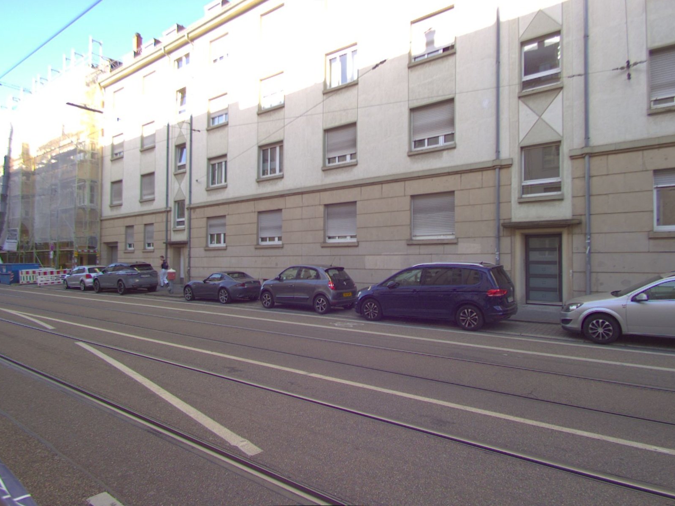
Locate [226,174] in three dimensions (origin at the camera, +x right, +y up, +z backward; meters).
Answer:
(-5.89, 4.04, -22.04)

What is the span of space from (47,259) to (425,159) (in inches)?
1423

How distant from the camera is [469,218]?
1446cm

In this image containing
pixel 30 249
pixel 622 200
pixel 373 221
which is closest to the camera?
pixel 622 200

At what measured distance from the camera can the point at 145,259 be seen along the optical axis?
87.7 feet

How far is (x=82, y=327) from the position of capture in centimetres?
946

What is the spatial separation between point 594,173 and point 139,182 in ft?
84.0

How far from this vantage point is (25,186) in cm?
3878

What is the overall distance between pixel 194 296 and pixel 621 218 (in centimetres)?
1507

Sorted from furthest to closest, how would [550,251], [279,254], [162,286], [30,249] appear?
[30,249]
[162,286]
[279,254]
[550,251]

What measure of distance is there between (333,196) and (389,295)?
7.33 meters

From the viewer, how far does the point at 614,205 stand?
12.1 meters

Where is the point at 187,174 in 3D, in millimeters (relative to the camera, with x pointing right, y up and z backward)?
(-8815, 4465, -24321)

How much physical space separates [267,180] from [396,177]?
279 inches

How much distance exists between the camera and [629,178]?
39.1 ft

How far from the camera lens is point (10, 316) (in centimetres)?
1144

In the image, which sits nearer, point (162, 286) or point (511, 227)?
point (511, 227)

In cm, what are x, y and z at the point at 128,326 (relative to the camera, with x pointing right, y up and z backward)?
(-504, -172, -999)

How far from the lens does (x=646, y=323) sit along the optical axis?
843cm

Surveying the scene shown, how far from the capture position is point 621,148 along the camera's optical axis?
1196 cm

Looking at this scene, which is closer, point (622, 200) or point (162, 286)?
point (622, 200)

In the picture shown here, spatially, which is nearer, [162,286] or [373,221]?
[373,221]

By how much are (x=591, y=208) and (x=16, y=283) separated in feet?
119
